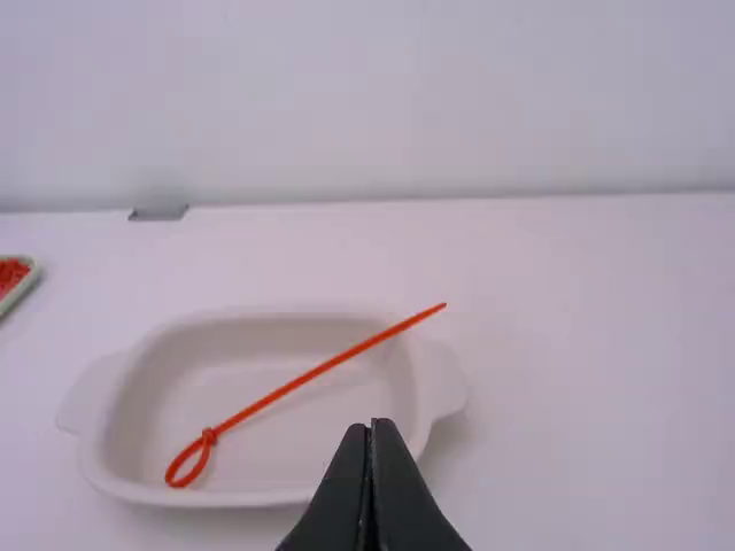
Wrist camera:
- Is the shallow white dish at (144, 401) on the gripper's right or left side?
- With respect to the fingers, the shallow white dish at (144, 401) is located on the left.
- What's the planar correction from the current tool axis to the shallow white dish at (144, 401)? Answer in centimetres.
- To center the shallow white dish at (144, 401) on the tool axis, the gripper moves 14.8 centimetres left and 12.5 centimetres down.
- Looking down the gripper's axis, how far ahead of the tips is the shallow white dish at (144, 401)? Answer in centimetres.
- The axial distance from the jaws to the shallow white dish at (144, 401) is 15.7 centimetres.
